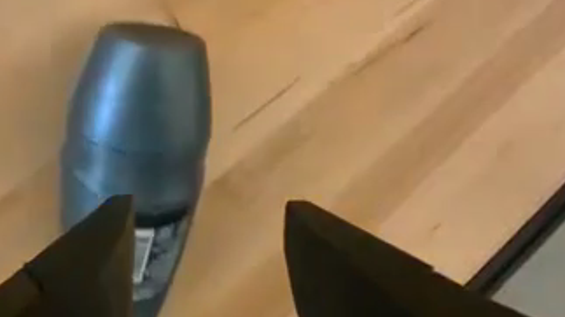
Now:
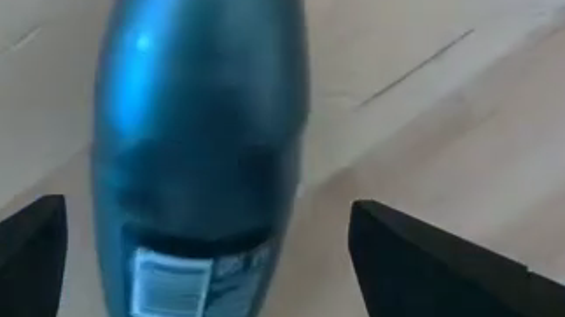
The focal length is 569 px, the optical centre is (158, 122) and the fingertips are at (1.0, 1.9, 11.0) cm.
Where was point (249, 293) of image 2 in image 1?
[173, 254]
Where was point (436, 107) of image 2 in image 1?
[279, 130]
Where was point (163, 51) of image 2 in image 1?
[124, 95]
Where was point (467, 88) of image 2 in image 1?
[297, 117]
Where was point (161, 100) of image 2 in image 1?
[122, 127]
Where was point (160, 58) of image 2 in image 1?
[122, 100]
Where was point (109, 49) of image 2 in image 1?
[83, 95]
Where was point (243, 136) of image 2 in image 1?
[177, 148]
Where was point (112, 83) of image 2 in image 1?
[86, 116]
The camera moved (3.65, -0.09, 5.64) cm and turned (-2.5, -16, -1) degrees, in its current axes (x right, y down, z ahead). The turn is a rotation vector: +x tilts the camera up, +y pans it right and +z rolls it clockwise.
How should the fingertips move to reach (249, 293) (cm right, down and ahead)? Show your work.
In image 1: (173, 254)
Lens distortion: small
With the camera's turn undone = (173, 254) rotated by (2.5, 16, 1) degrees = (334, 235)
Parallax in x = 334 − 249 = 85 px
Pixels from centre = 334 − 158 = 176 px
Depth = (focal length × move right − pixels from centre × move ahead) / parallax = (569 × 3.65 − 176 × 5.64) / 85 = (2076.85 − 992.64) / 85 = 1084.21 / 85 = 12.8 cm
Right of the camera = (x − centre x) × depth / focal length = (249 − 158) × 12.8 / 569 = 2.0 cm
Down from the camera = (y − centre y) × depth / focal length = (293 − 122) × 12.8 / 569 = 3.8 cm
From the fingertips = (right, down, depth) − fingertips = (2.0, 3.8, 12.8) − (1.0, 1.9, 11.0) = (1.0, 1.9, 1.8) cm
Between the fingers? no
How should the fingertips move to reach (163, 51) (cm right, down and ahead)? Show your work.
In image 1: (124, 95)
Lens distortion: small
With the camera's turn undone = (124, 95) rotated by (2.5, 16, 1) degrees = (286, 70)
Parallax in x = 286 − 163 = 123 px
Pixels from centre = 286 − 158 = 128 px
Depth = (focal length × move right − pixels from centre × move ahead) / parallax = (569 × 3.65 − 128 × 5.64) / 123 = (2076.85 − 721.92) / 123 = 1354.93 / 123 = 11.0 cm
Right of the camera = (x − centre x) × depth / focal length = (163 − 158) × 11.0 / 569 = 0.1 cm
Down from the camera = (y − centre y) × depth / focal length = (51 − 122) × 11.0 / 569 = -1.4 cm
From the fingertips = (right, down, depth) − fingertips = (0.1, -1.4, 11.0) − (1.0, 1.9, 11.0) = (-0.9, -3.3, 0.0) cm
Between the fingers? no
